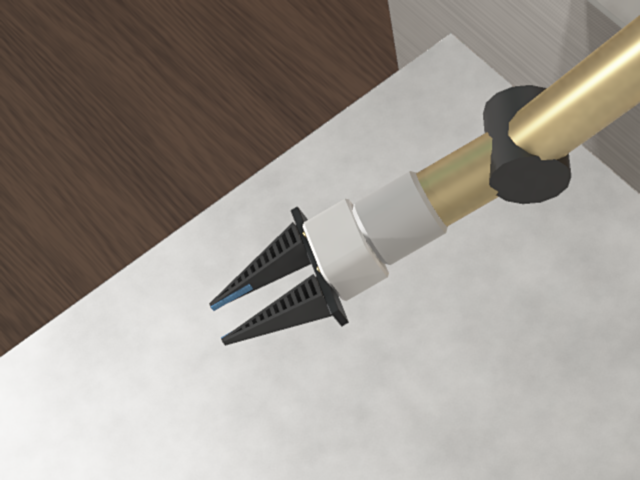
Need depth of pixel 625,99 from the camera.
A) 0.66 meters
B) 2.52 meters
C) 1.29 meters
C)
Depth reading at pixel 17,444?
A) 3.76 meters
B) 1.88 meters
B)
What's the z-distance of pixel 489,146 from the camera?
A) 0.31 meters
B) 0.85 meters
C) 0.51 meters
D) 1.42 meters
D)
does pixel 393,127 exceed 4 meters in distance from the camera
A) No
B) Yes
A)
